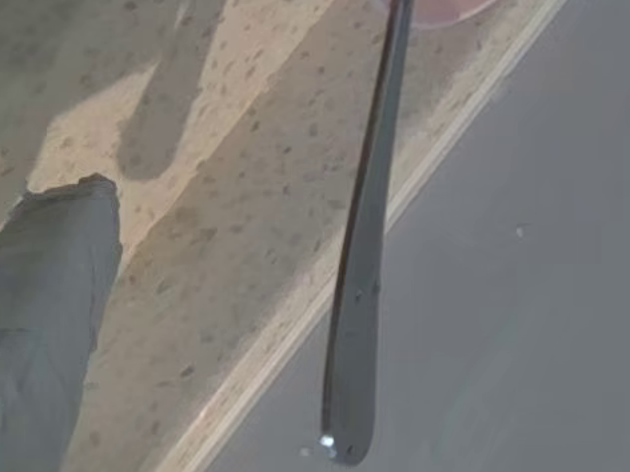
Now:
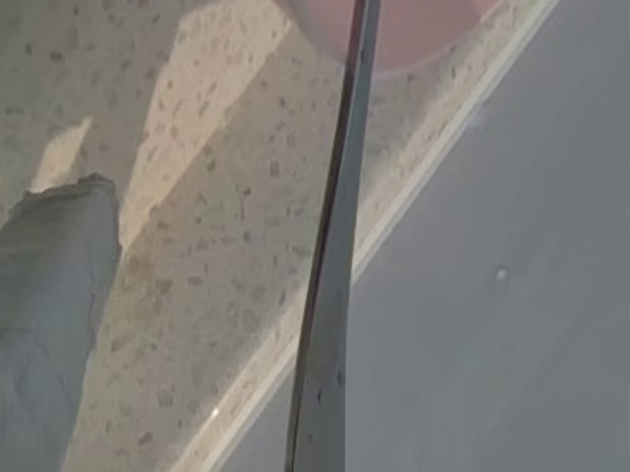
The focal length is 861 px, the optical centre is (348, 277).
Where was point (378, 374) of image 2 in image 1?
[402, 322]
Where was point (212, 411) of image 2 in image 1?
[249, 348]
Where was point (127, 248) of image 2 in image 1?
[175, 199]
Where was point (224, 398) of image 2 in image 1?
[261, 336]
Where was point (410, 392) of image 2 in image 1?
[431, 339]
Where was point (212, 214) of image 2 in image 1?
[254, 169]
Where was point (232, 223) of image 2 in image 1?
[273, 178]
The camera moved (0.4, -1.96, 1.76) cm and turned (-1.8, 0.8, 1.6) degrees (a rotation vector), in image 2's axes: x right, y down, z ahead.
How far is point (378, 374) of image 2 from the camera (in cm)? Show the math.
Same point in image 1: (402, 322)
Lens distortion: small
Without the rotation = (402, 322) rotated by (1.8, -0.8, -1.6) degrees = (391, 294)
Parallax in y = 294 - 374 = -80 px
Pixels from centre = 294 - 277 = 17 px
Depth = (focal length * move down - pixels from centre * move ahead) / parallax = (861 * (-1.96) - 17 * 1.76) / (-80) = (-1687.56 - 29.92) / (-80) = -1717.48 / (-80) = 21.5 cm
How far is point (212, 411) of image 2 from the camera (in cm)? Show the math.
Same point in image 1: (249, 348)
Lens distortion: small
Without the rotation = (249, 348) rotated by (1.8, -0.8, -1.6) degrees = (239, 324)
Parallax in y = 324 - 411 = -87 px
Pixels from centre = 324 - 277 = 47 px
Depth = (focal length * move down - pixels from centre * move ahead) / parallax = (861 * (-1.96) - 47 * 1.76) / (-87) = (-1687.56 - 82.72) / (-87) = -1770.28 / (-87) = 20.3 cm
